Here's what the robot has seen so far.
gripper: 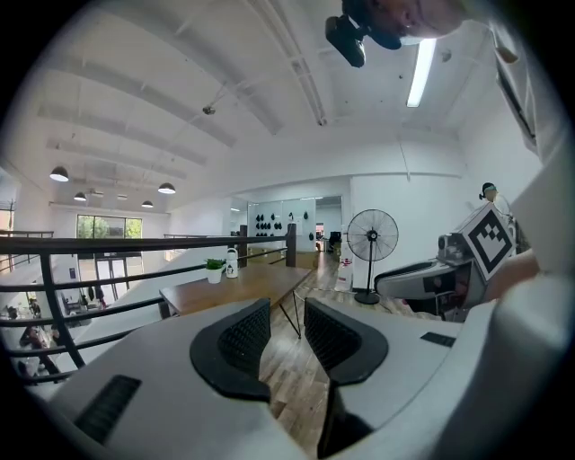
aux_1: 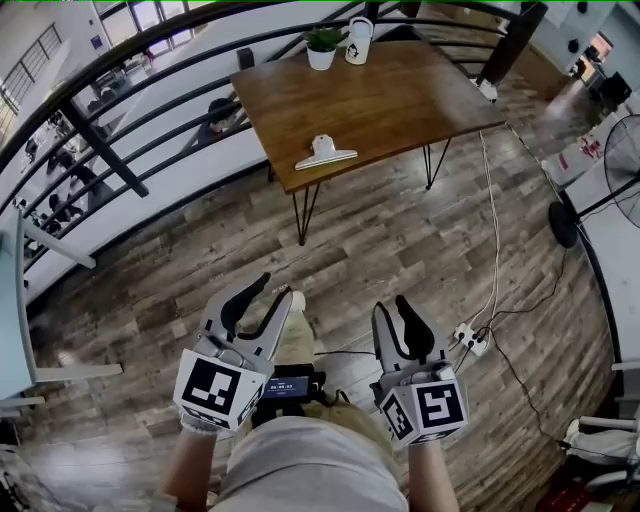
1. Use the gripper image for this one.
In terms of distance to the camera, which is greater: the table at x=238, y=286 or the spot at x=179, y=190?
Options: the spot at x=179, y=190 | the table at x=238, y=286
the spot at x=179, y=190
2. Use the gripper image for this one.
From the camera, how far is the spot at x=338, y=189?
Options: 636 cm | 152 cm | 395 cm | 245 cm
395 cm
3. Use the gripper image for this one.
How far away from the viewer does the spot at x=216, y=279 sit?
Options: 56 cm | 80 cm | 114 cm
80 cm
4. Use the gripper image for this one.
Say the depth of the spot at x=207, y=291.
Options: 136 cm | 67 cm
67 cm
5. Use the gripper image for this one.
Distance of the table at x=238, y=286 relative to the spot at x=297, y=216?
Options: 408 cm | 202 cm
408 cm
